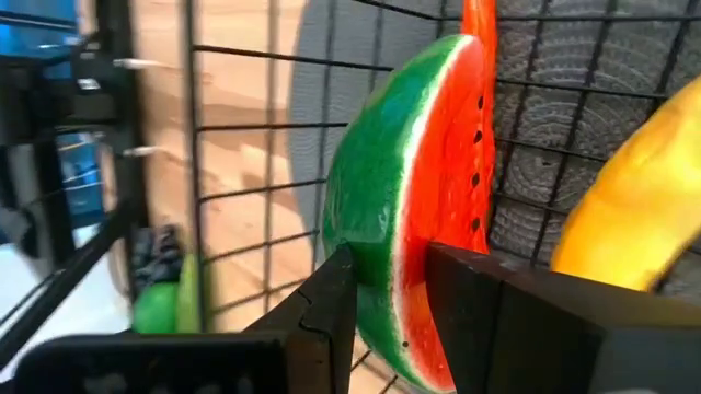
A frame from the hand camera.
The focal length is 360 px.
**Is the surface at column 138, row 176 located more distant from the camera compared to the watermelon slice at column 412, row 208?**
yes

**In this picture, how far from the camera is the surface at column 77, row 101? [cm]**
roughly 40.7 centimeters

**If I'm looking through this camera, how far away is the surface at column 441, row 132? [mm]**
roughly 105 millimeters

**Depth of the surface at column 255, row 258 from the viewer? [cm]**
roughly 34.3 centimeters

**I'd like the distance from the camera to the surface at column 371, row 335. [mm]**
roughly 104 millimeters

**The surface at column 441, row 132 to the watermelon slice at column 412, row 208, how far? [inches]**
roughly 1.1 inches

